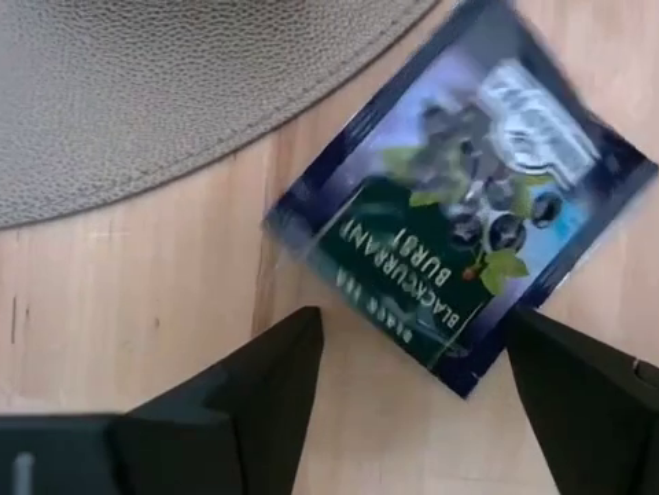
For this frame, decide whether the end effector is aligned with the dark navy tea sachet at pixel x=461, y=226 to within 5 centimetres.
Yes
